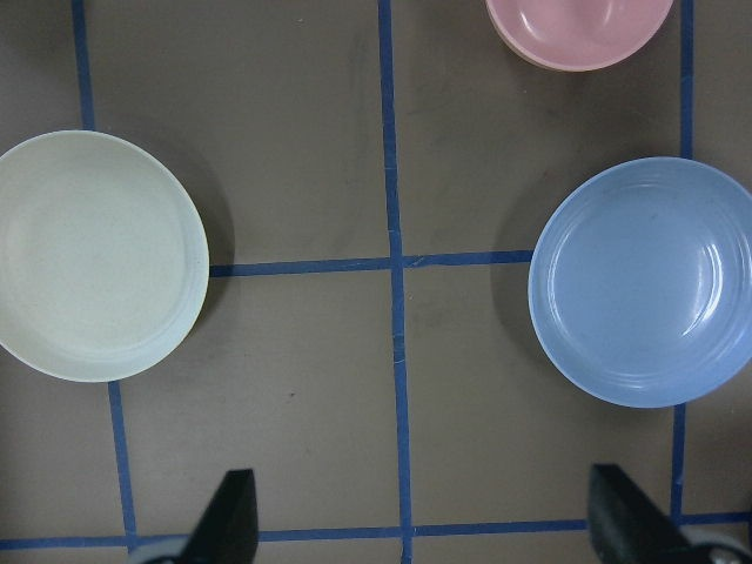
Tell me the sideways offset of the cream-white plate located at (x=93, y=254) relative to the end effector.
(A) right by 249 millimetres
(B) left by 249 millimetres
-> B
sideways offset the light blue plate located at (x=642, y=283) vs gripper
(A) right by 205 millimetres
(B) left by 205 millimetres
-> A
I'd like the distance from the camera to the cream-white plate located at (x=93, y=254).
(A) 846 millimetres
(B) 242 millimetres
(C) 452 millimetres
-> C
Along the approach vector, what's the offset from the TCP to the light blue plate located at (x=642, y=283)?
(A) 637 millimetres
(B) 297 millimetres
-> B
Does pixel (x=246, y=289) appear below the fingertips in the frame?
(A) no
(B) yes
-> A
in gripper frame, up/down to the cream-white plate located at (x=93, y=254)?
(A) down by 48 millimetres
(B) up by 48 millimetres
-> B
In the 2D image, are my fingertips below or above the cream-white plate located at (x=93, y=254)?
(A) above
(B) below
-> B
